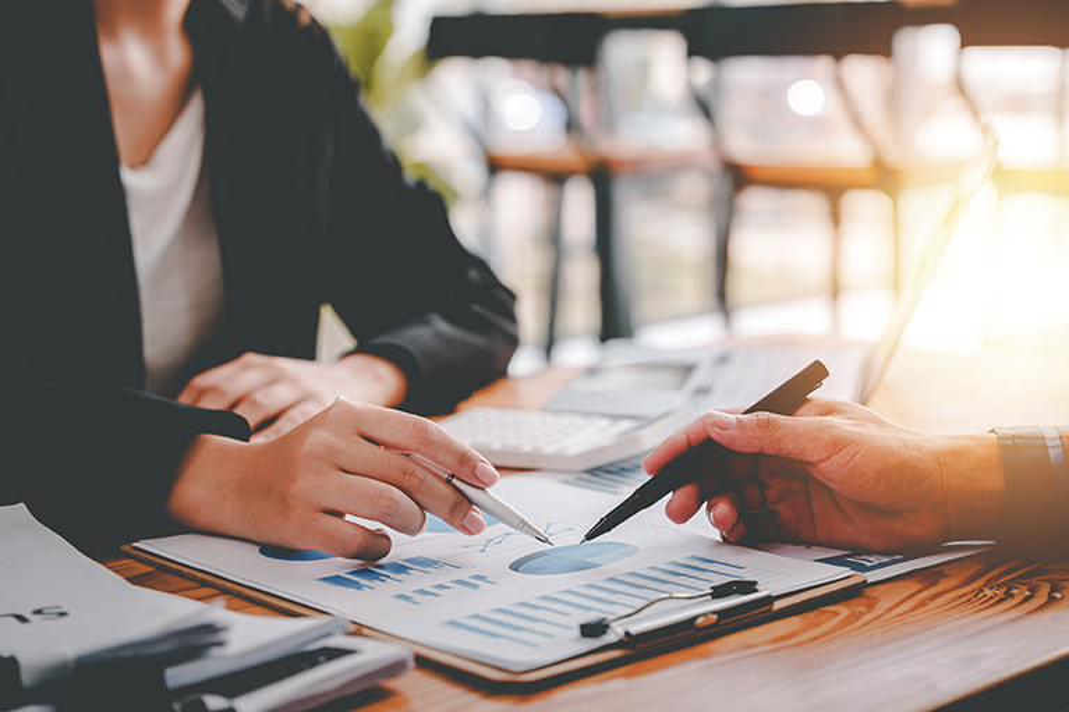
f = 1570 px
**Question:** 3 centimetres of clearance, enough for the black pen at x=708, y=450? Yes or no?
**Answer:** Yes.

**Question:** Calculate the distance from the clipboard at x=567, y=666 to the black pen at x=708, y=450.
**Answer:** 16.1 centimetres.

**Question:** depth from camera for the clipboard
**Answer:** 60.5 centimetres.

**Question:** What's the camera depth reading for the laptop?
**Answer:** 108.3 centimetres.

**Question:** ok so the black pen at x=708, y=450 or the printed chart document at x=505, y=578, which is the big one
**Answer:** The printed chart document.

